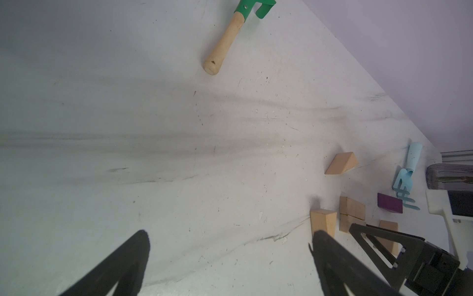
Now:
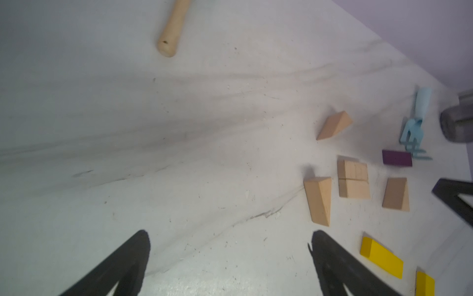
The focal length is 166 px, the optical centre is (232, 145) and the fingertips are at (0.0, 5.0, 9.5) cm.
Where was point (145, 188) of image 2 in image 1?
[171, 194]
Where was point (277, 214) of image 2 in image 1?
[284, 239]
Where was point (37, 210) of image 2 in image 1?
[68, 199]
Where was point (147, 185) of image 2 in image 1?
[173, 191]
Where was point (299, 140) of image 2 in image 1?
[310, 171]
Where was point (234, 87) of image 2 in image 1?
[261, 112]
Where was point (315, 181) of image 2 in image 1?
[322, 213]
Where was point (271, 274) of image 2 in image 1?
out of view
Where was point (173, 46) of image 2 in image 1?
[219, 66]
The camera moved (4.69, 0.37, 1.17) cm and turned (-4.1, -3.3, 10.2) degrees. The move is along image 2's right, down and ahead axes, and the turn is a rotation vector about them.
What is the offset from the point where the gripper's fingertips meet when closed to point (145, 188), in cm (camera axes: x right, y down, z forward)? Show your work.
Same point in image 1: (171, 194)
Lens distortion: small
With the camera's turn undone = (171, 194) rotated by (4.1, 3.3, -10.2) degrees = (191, 189)
Parallax in x = 191 - 145 = 46 px
Pixels from centre = 191 - 232 = -41 px
Depth = (focal length * move right - pixels from centre * move ahead) / parallax = (166 * 4.69 - (-41) * 1.17) / 46 = (778.54 - (-47.97)) / 46 = 826.51 / 46 = 18.0 cm
Right of the camera ~ -9.5 cm
Down from the camera ~ 4.3 cm
From the fingertips = (right, down, depth) - fingertips = (-9.5, 4.3, 18.0) - (0.0, 5.0, 9.5) = (-9.5, -0.7, 8.5) cm
Between the fingers? no
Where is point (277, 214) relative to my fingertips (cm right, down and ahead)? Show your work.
Same point in image 1: (284, 239)
Lens distortion: small
With the camera's turn undone = (284, 239) rotated by (4.1, 3.3, -10.2) degrees = (307, 215)
Parallax in x = 307 - 277 = 30 px
Pixels from centre = 307 - 232 = 75 px
Depth = (focal length * move right - pixels from centre * move ahead) / parallax = (166 * 4.69 - 75 * 1.17) / 30 = (778.54 - 87.75) / 30 = 690.79 / 30 = 23.0 cm
Right of the camera ~ 6.2 cm
Down from the camera ~ 8.9 cm
From the fingertips = (right, down, depth) - fingertips = (6.2, 8.9, 23.0) - (0.0, 5.0, 9.5) = (6.2, 3.9, 13.5) cm
Between the fingers? no
